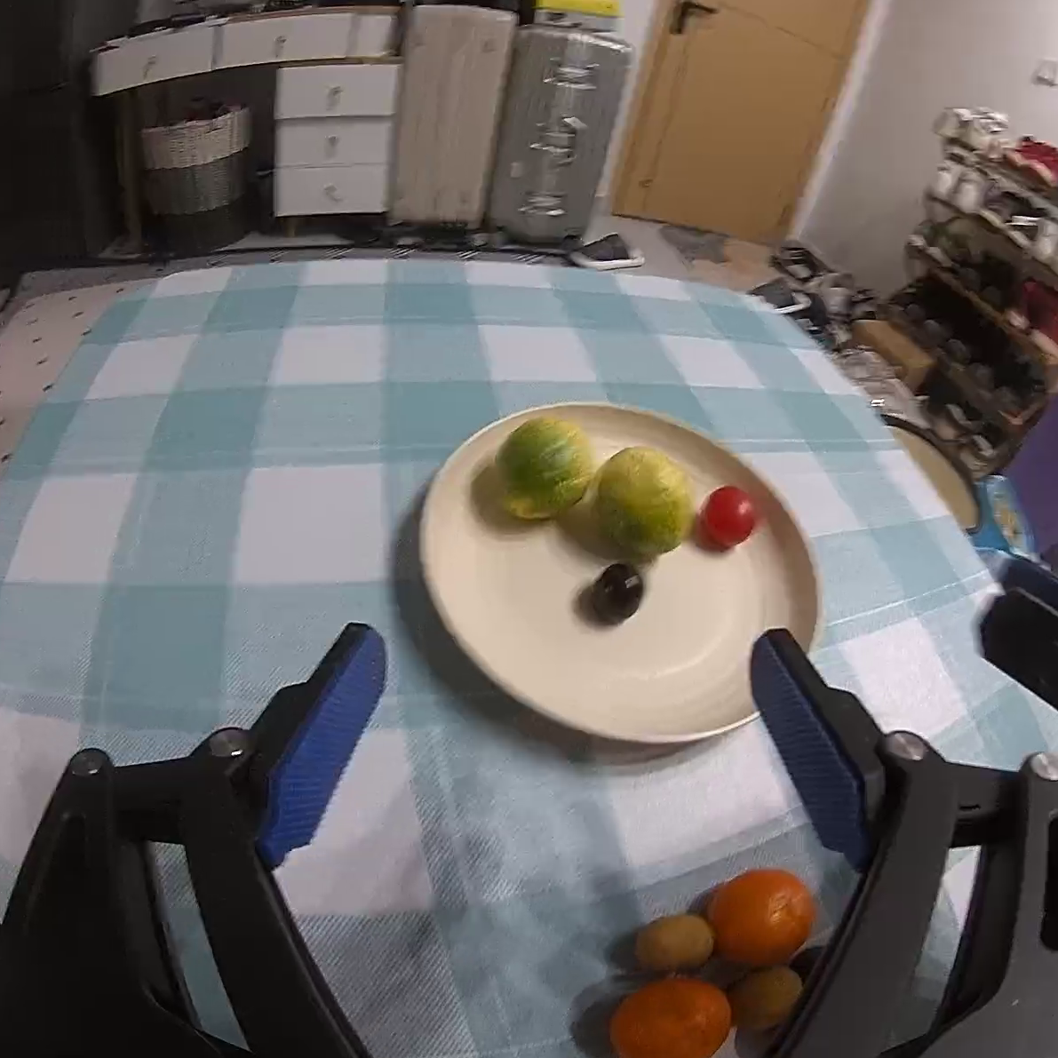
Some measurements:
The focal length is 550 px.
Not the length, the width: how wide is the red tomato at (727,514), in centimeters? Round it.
roughly 4 centimeters

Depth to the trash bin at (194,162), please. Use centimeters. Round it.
Roughly 132 centimeters from the viewpoint.

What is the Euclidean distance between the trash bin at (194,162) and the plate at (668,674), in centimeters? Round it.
approx 210 centimeters

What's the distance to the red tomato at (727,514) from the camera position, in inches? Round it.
The depth is 14 inches.

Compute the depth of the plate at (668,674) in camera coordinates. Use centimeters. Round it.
The plate at (668,674) sits about 29 centimeters away.

